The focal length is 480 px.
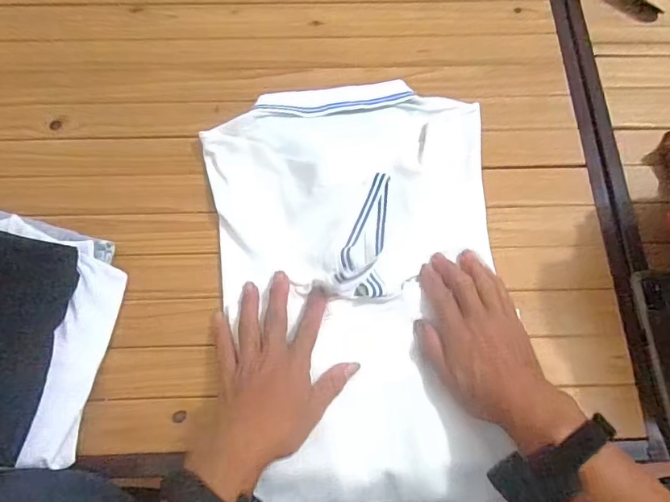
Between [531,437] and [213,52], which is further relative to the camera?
[213,52]

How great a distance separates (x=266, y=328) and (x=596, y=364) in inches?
12.91

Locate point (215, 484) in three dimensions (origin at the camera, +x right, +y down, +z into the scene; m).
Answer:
(-0.083, 0.163, 0.333)

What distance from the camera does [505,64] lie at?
2.031 feet

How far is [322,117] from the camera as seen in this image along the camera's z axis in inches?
22.08

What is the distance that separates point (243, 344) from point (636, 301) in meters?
0.397

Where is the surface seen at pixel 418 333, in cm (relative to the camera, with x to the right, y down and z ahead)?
(8.1, 8.1, 46.5)

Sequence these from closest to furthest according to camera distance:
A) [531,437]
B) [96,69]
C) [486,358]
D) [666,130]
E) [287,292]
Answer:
[531,437] → [486,358] → [287,292] → [666,130] → [96,69]

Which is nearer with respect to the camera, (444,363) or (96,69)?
(444,363)

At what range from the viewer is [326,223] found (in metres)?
0.512

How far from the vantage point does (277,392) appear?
0.405m

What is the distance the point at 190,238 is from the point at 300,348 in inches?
7.19

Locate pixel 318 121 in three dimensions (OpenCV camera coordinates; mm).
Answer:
(-18, -147, 557)

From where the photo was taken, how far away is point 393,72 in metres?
0.624

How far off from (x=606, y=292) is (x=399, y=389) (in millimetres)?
241

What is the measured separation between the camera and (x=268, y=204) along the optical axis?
52.7 cm

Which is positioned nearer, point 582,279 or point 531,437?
point 531,437

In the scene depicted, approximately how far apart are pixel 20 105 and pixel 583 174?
0.674 m

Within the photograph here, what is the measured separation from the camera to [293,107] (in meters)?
0.570

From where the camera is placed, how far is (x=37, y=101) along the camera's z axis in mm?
611

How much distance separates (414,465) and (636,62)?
0.579 meters

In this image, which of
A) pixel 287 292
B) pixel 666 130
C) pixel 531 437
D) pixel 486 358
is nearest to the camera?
pixel 531 437

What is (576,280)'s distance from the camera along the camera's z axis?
0.498 metres
